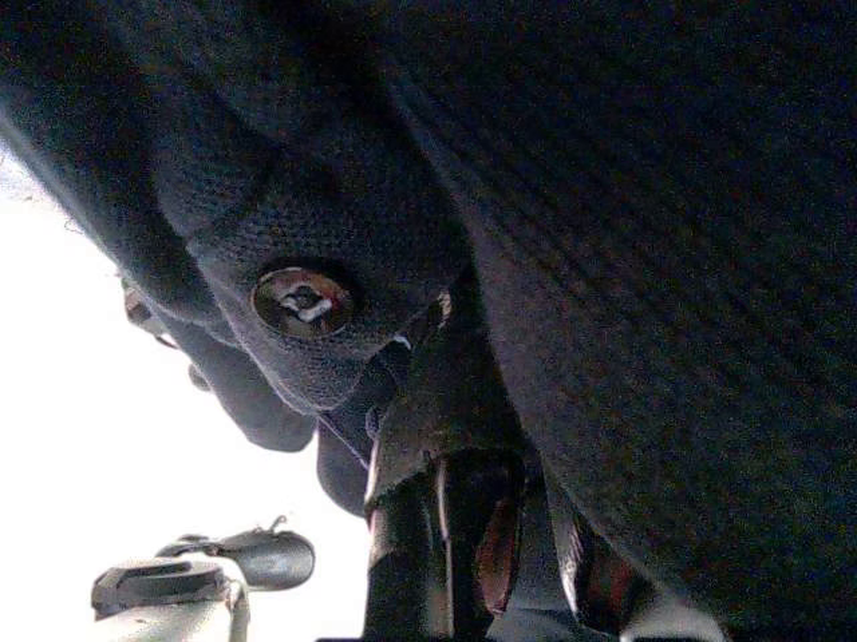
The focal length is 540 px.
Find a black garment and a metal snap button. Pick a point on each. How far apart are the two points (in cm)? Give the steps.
Black garment: pixel (277, 137), depth ≈ 5.5 cm
Metal snap button: pixel (299, 301), depth ≈ 6.5 cm
Gap in the image plane ≈ 1.7 cm
Depth gap = 6.5 − 5.5 = 1.0 cm
Distance = √(gap in the image plane² + depth gap²) = √(1.7² + 1.0²) = 2.0 cm
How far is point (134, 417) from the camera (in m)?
0.631
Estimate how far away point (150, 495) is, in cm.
61.4
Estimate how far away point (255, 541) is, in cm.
61.0
